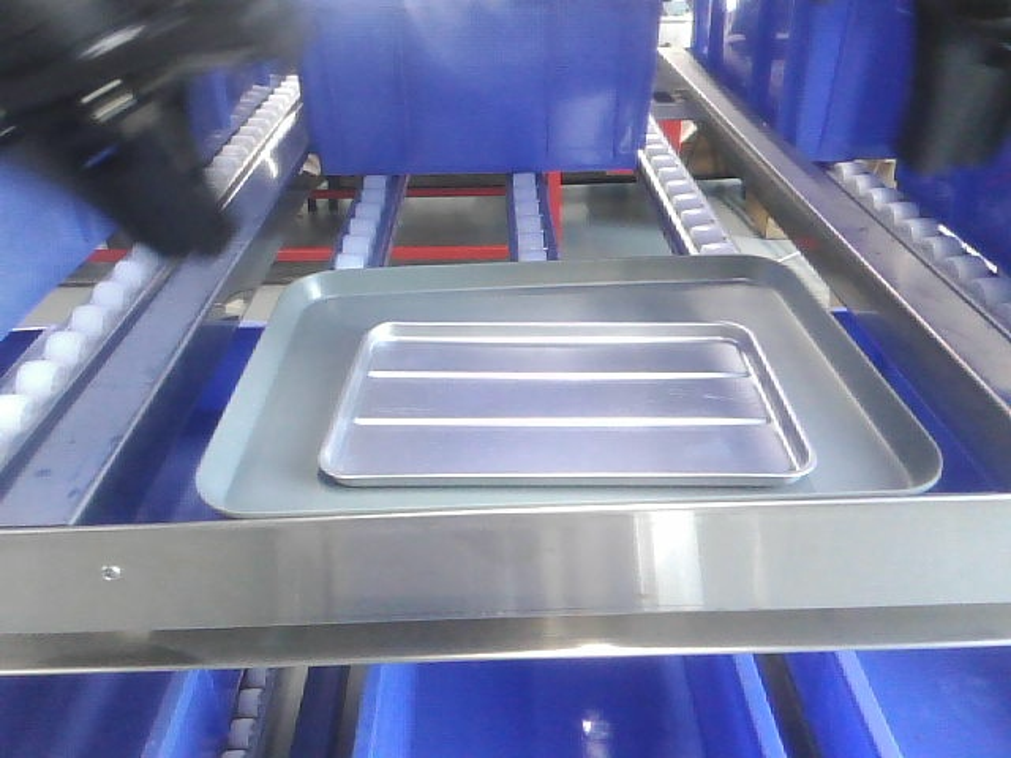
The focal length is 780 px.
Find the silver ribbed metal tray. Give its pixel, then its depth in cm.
(417, 403), 43.3 cm
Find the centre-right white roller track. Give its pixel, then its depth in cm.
(689, 225), 68.2 cm
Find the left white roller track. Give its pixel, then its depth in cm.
(128, 277), 61.3 cm
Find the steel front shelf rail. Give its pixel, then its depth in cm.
(695, 578), 35.3 cm
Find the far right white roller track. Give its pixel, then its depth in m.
(967, 270), 0.590 m
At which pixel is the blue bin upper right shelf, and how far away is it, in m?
(830, 76), 0.729 m
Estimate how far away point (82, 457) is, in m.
0.381
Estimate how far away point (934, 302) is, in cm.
48.9
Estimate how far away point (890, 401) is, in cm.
40.4
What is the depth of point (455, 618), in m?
0.366
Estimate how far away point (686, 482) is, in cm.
37.2
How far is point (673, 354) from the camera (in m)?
0.475
